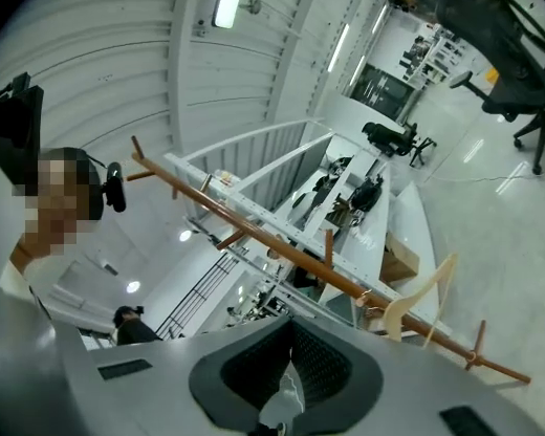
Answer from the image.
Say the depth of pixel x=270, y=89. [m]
2.36
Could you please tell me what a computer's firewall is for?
Blocking unwanted network traffic.
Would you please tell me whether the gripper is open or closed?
I'm afraid the gripper's state can't be clearly made out in this photo.
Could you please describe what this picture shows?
A tilted wide-angle view of a bright, white-walled workshop or office shows a brown wooden pole with pegs, a white frame, desks, black office chairs and a person wearing a headset whose face is blurred.
